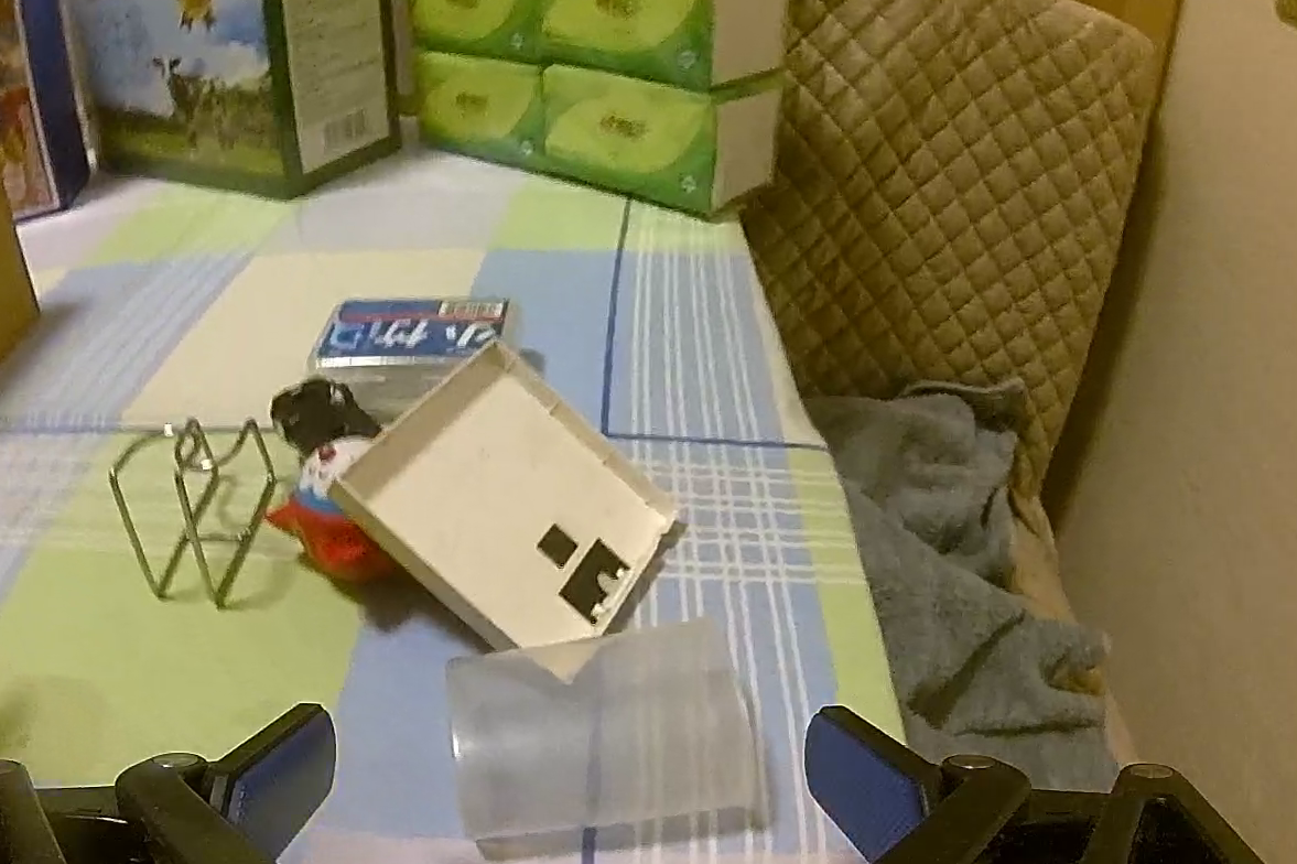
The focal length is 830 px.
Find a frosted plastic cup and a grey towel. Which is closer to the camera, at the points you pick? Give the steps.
Frosted plastic cup: at (618, 729), depth ~ 20.5 cm
Grey towel: at (925, 460), depth ~ 67.6 cm
Compare the depths: 20.5 < 67.6
Answer: frosted plastic cup
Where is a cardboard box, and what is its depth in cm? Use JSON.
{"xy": [239, 47], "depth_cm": 45.4}
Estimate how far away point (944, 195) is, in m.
0.620
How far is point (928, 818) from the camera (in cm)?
7.7
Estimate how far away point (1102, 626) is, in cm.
75.7
